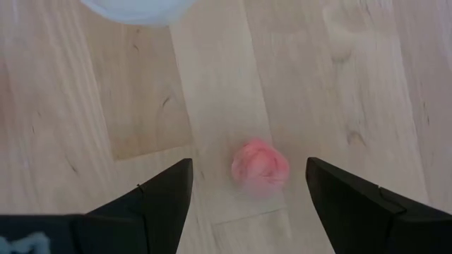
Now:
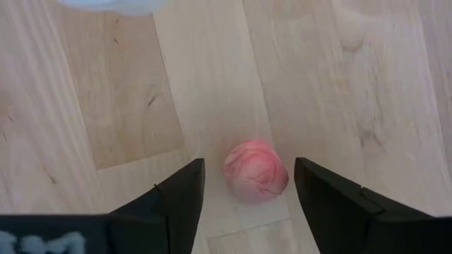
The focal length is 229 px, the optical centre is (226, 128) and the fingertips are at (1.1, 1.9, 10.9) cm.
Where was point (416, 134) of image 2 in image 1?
[395, 134]
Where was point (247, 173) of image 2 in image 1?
[251, 168]
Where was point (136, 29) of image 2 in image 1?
[155, 38]
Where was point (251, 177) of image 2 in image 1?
[254, 171]
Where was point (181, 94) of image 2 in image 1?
[191, 96]
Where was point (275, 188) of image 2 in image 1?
[276, 181]
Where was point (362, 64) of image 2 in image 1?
[349, 73]
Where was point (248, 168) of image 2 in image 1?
[252, 163]
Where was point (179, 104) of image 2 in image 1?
[189, 105]
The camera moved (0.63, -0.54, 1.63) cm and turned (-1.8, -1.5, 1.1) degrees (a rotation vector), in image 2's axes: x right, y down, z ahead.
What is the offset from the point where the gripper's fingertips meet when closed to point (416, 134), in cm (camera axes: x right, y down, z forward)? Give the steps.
Same point in image 1: (395, 134)
Lens distortion: small
Without the rotation = (395, 134) rotated by (1.8, 1.5, -1.1) degrees = (404, 123)
Disparity in x = 404 - 416 = -12 px
Pixels from centre = 404 - 226 = 178 px
Depth = (focal length * move right - pixels from centre * move ahead) / disparity = (229 * 0.63 - 178 * 1.63) / (-12) = (144.27 - 290.14) / (-12) = -145.87 / (-12) = 12.2 cm
Right of the camera: about 10.3 cm
Down from the camera: about 0.3 cm
Offset = (right, down, depth) - fingertips = (10.3, 0.3, 12.2) - (1.1, 1.9, 10.9) = (9.2, -1.6, 1.3) cm
Would closing now pinch that exact spot? no
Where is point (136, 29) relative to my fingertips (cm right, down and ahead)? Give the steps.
Same point in image 1: (155, 38)
Lens distortion: small
Without the rotation = (155, 38) rotated by (1.8, 1.5, -1.1) degrees = (159, 32)
Disparity in x = 159 - 136 = 23 px
Pixels from centre = 159 - 226 = -67 px
Depth = (focal length * move right - pixels from centre * move ahead) / disparity = (229 * 0.63 - (-67) * 1.63) / 23 = (144.27 - (-109.21)) / 23 = 253.48 / 23 = 11.0 cm
Right of the camera = (x - centre x) * depth / focal length = (136 - 226) * 11.0 / 229 = -4.3 cm
Down from the camera = (y - centre y) * depth / focal length = (29 - 128) * 11.0 / 229 = -4.8 cm
Offset = (right, down, depth) - fingertips = (-4.3, -4.8, 11.0) - (1.1, 1.9, 10.9) = (-5.4, -6.7, 0.1) cm
Would closing now pinch that exact spot? no
